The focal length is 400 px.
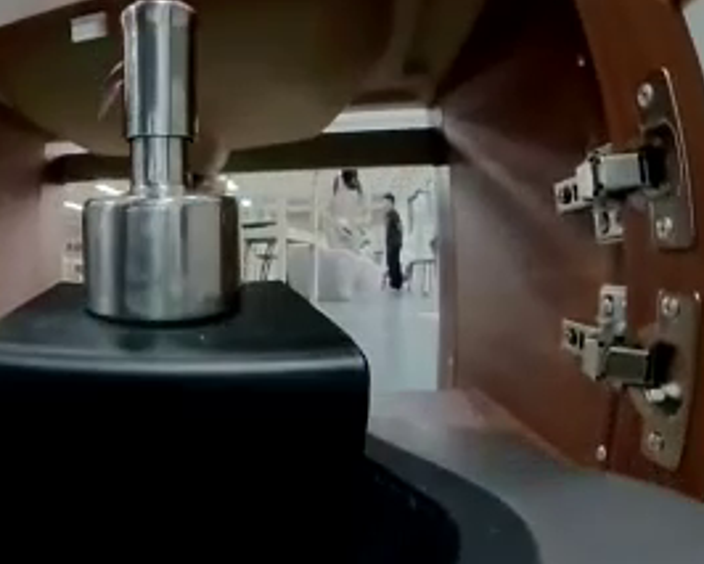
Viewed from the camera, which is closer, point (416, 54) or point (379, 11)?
point (379, 11)

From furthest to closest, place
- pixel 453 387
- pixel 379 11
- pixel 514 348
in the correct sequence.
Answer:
pixel 453 387 > pixel 514 348 > pixel 379 11

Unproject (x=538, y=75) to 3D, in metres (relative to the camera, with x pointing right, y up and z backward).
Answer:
(0.132, 0.128, -0.260)

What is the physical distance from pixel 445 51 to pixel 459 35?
29 millimetres

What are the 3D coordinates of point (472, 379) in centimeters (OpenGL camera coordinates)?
(12.5, -9.9, -44.2)

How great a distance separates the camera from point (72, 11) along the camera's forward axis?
146 millimetres

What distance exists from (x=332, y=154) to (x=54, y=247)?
17.24 inches

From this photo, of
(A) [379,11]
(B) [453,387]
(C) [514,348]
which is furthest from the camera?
(B) [453,387]

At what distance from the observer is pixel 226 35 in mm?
229

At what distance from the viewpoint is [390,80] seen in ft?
1.434

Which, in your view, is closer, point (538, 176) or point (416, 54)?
point (538, 176)

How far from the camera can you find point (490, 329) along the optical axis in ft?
1.296

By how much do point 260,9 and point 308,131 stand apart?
149 mm

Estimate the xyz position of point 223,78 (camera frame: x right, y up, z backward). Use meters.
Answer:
(-0.084, 0.148, -0.258)

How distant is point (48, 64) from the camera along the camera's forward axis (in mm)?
215

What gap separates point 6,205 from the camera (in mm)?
376

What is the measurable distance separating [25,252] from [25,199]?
78 mm

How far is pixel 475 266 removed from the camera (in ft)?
1.412

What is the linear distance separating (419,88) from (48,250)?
0.562 metres

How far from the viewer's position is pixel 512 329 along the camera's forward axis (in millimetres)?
350

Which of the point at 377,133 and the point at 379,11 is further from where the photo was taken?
the point at 377,133

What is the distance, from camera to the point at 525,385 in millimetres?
325

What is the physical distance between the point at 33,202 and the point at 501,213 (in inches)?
22.52
